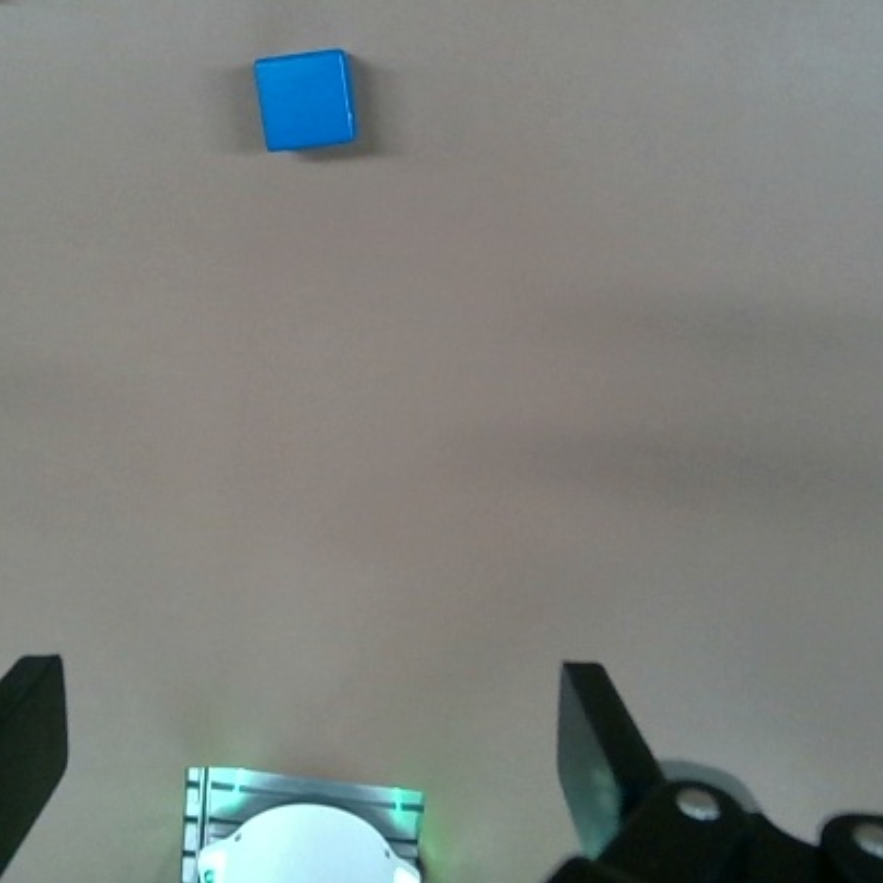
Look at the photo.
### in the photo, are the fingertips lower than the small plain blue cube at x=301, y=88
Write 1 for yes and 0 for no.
1

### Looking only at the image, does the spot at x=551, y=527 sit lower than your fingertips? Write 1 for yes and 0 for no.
0

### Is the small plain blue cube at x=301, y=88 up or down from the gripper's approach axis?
up

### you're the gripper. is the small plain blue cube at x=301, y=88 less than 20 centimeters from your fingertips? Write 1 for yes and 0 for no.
0

